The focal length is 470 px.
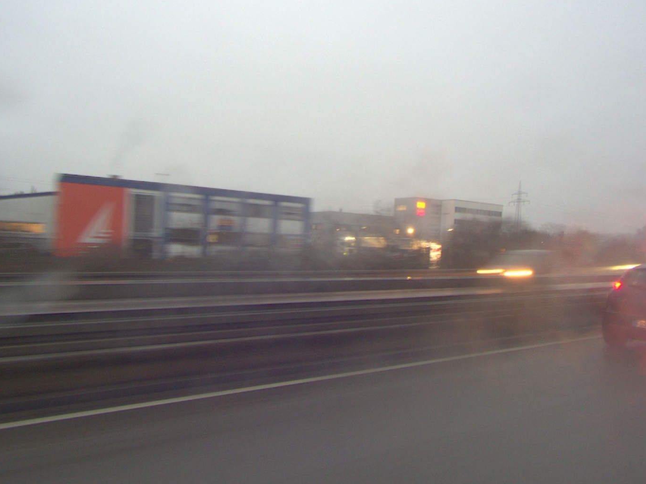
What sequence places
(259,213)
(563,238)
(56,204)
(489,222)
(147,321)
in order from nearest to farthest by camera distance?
(147,321), (489,222), (56,204), (563,238), (259,213)

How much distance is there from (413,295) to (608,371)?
3.33m

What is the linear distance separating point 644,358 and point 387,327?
358 centimetres

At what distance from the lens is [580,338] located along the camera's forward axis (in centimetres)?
706

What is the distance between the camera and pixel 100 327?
5.11 m

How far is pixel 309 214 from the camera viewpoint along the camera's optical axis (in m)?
52.9

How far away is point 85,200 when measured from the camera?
40.0 metres

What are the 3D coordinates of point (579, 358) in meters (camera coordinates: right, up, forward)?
(3.63, -1.60, 7.02)

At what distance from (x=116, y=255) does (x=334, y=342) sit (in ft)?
54.8

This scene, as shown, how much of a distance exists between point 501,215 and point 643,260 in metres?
28.4

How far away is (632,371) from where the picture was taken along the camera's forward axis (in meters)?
6.50

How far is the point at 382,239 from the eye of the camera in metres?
65.1

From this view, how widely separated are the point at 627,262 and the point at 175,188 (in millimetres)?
42060

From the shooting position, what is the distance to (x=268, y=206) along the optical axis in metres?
50.1

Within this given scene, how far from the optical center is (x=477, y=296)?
9.42 meters

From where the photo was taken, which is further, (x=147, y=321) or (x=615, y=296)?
(x=615, y=296)

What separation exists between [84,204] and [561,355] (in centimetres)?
4132

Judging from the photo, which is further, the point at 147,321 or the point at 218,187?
the point at 218,187

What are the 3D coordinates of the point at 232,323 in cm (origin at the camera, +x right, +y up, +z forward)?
(-121, -104, 608)

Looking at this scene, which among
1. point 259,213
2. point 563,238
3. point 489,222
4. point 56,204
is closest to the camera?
point 489,222

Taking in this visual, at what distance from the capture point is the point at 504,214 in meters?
34.7

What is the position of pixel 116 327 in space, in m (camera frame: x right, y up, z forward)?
(-2.41, -0.97, 5.25)

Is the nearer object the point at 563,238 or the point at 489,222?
the point at 489,222
